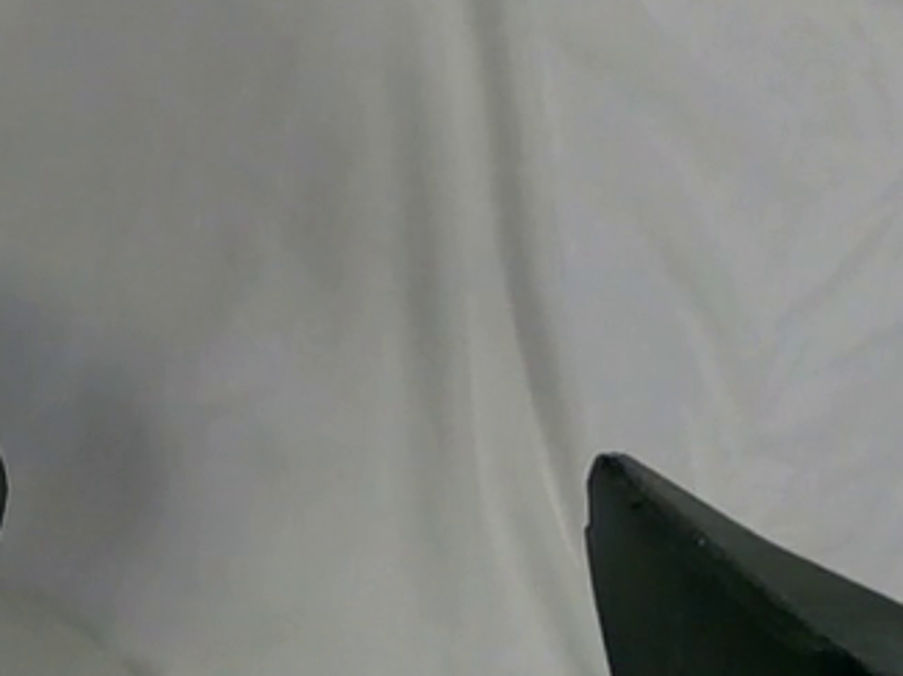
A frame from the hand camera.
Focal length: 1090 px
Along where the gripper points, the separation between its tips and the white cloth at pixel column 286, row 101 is 143 millimetres.
